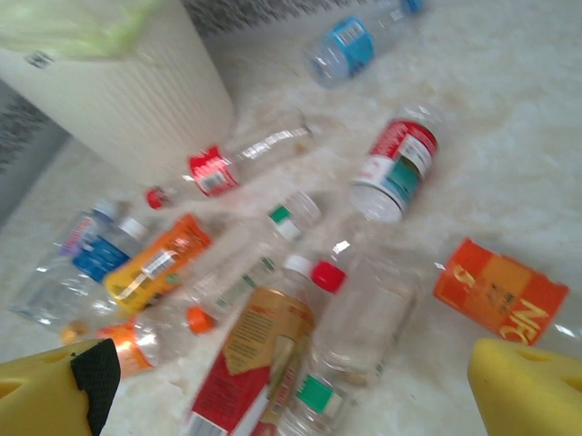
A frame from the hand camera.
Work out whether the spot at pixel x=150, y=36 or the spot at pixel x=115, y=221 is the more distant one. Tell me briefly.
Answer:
The spot at pixel x=115, y=221.
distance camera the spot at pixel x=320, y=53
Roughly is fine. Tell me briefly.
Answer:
It's 51 cm away.
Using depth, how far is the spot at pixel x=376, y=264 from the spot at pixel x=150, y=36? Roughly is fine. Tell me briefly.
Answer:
Straight line: 35 cm.
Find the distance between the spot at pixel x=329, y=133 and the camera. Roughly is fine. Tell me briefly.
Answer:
About 49 cm from the camera.
